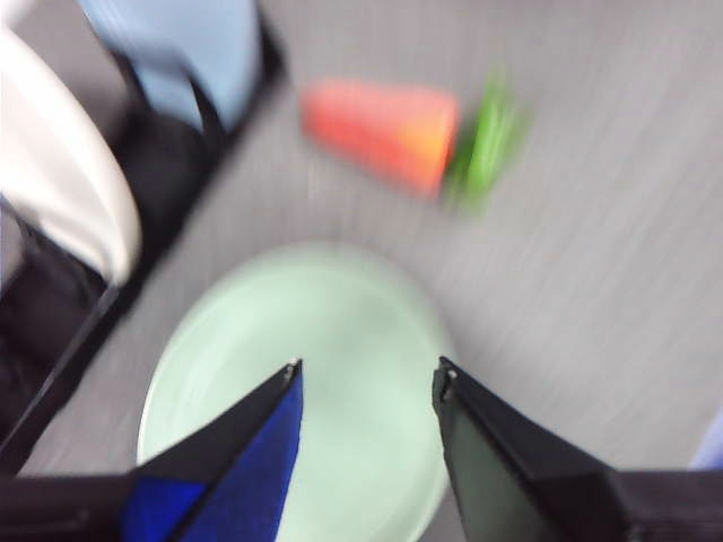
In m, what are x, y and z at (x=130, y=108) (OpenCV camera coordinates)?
(-0.207, -0.141, 0.447)

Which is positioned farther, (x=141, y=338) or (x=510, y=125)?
(x=141, y=338)

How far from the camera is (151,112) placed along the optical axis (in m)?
0.423

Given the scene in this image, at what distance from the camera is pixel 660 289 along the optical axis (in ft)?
0.939

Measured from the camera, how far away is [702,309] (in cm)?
27.7

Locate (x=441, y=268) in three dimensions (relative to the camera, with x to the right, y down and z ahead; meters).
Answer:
(0.046, -0.002, 0.328)

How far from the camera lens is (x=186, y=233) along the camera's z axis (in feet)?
1.315

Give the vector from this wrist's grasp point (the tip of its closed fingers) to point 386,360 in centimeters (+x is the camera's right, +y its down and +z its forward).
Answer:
(1.0, 2.7, 17.7)

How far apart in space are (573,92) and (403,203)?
0.132 metres

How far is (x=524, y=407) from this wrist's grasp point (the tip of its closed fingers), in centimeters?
18.5

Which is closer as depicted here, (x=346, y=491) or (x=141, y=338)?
(x=346, y=491)

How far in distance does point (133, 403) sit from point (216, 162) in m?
0.190

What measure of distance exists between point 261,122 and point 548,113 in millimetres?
218

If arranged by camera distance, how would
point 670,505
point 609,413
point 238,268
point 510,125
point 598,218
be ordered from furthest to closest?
point 238,268
point 510,125
point 598,218
point 609,413
point 670,505

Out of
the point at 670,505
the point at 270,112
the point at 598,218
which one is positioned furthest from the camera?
the point at 270,112

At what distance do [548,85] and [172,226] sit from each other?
289 millimetres

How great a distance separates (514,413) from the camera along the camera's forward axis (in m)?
0.099

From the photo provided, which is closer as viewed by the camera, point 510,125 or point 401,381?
point 401,381

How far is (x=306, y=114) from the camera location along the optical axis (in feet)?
1.302

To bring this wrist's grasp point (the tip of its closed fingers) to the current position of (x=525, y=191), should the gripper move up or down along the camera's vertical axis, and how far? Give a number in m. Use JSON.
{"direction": "up", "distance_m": 0.078}

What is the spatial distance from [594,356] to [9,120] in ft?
1.348

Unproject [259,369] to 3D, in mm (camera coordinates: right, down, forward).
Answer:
(-72, 64, 333)

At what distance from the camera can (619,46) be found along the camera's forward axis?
1.105 ft

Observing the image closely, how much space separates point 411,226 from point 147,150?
229 mm

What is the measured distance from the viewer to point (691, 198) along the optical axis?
295mm

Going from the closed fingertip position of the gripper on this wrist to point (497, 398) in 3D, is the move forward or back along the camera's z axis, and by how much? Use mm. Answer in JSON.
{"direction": "back", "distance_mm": 27}

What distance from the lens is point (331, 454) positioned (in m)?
0.303
